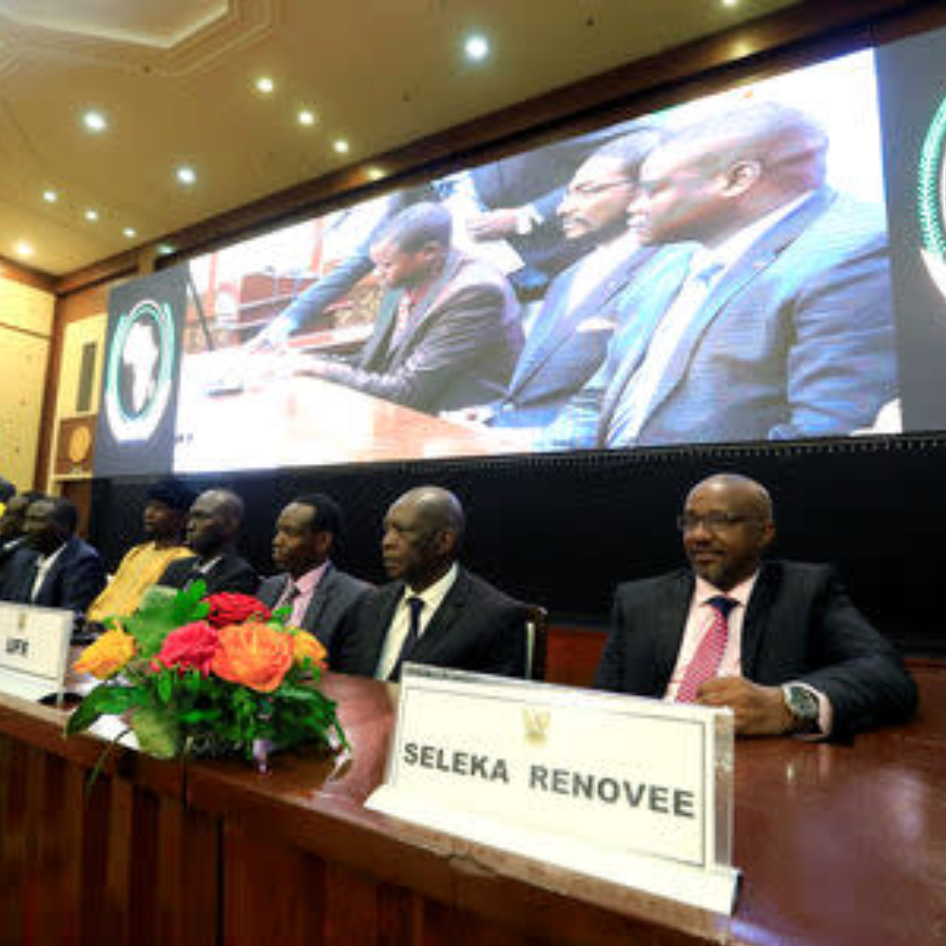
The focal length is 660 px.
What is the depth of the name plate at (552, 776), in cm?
55.0
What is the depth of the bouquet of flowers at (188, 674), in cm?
75.0
